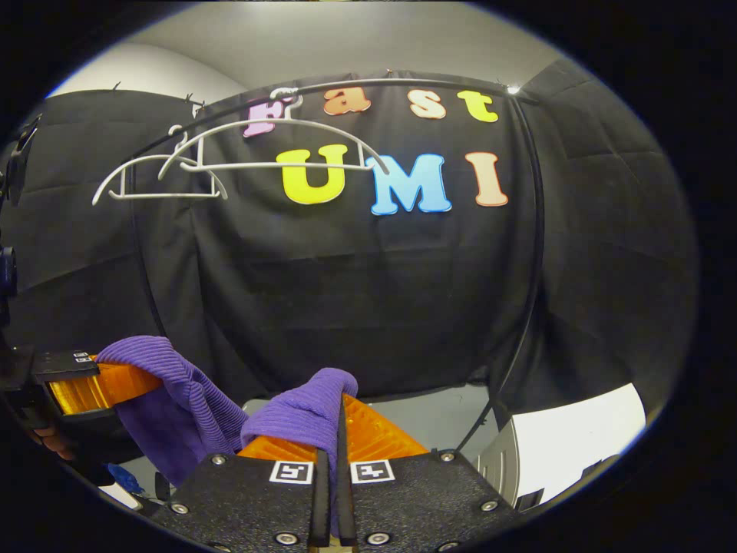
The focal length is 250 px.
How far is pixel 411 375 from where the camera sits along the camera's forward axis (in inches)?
43.96

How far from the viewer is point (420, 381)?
3.701ft

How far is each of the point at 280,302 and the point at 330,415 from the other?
97.4 cm

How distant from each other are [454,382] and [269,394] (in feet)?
3.310

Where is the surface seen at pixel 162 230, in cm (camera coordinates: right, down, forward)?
(-86.6, -23.4, 75.6)

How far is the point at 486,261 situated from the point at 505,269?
4.76 inches

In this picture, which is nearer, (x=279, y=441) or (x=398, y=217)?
(x=279, y=441)

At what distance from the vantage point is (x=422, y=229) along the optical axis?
3.159ft

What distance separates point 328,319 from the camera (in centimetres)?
103.0

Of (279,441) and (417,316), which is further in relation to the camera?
(417,316)

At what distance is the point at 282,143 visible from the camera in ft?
3.012

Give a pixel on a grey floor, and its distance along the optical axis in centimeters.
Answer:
(430, 415), 99.6 centimeters

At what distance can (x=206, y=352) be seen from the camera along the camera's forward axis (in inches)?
38.49

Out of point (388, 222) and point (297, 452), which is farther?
point (388, 222)

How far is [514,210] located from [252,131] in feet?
4.266

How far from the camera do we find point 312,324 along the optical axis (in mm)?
1032

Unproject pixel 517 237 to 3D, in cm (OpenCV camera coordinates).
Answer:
(68.0, -19.7, 95.2)

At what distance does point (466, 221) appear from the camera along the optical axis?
0.952 meters
